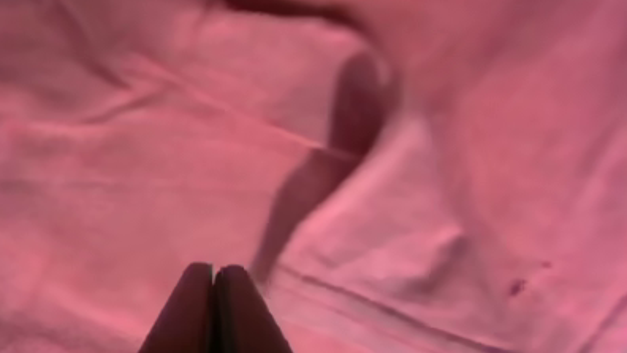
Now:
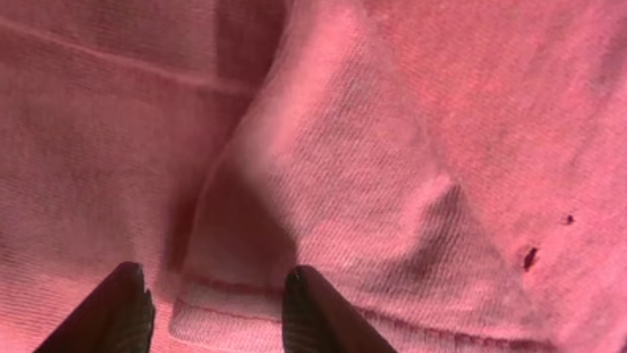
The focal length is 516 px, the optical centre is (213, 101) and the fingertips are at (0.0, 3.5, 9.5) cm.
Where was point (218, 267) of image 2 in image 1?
[299, 264]
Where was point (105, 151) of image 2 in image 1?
[247, 181]
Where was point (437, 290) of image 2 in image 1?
[438, 302]
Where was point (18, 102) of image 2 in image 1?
[197, 143]
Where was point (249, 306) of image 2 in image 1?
[315, 293]
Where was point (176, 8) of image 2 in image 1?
[308, 101]
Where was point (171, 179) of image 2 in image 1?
[288, 204]
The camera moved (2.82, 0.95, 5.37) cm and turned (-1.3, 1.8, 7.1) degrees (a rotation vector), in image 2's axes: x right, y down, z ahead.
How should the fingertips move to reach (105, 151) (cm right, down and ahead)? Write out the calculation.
Same point in image 1: (247, 181)
Lens distortion: small
With the camera's turn undone = (247, 181) rotated by (1.3, -1.8, -7.1) degrees = (240, 165)
Disparity in x = 240 - 105 = 135 px
Pixels from centre = 240 - 213 = 27 px
Depth = (focal length × move right - pixels from centre × move ahead) / disparity = (516 × 2.82 - 27 × 5.37) / 135 = (1455.12 - 144.99) / 135 = 1310.13 / 135 = 9.7 cm
Right of the camera = (x - centre x) × depth / focal length = (105 - 213) × 9.7 / 516 = -2.0 cm
Down from the camera = (y - centre y) × depth / focal length = (151 - 101) × 9.7 / 516 = 0.9 cm
From the fingertips = (right, down, depth) - fingertips = (-2.0, 0.9, 9.7) - (0.0, 3.5, 9.5) = (-2.0, -2.6, 0.2) cm
Between the fingers? no
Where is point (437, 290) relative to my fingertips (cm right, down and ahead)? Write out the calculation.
Same point in image 1: (438, 302)
Lens distortion: small
With the camera's turn undone = (438, 302) rotated by (1.3, -1.8, -7.1) degrees = (439, 258)
Disparity in y = 258 - 290 = -32 px
Pixels from centre = 258 - 101 = 157 px
Depth = (focal length × move down - pixels from centre × move ahead) / disparity = (516 × 0.95 - 157 × 5.37) / (-32) = (490.2 - 843.09) / (-32) = -352.89 / (-32) = 11.0 cm
Right of the camera = (x - centre x) × depth / focal length = (437 - 213) × 11.0 / 516 = 4.8 cm
Down from the camera = (y - centre y) × depth / focal length = (290 - 101) × 11.0 / 516 = 4.0 cm
From the fingertips = (right, down, depth) - fingertips = (4.8, 4.0, 11.0) - (0.0, 3.5, 9.5) = (4.8, 0.5, 1.5) cm
Between the fingers? maybe
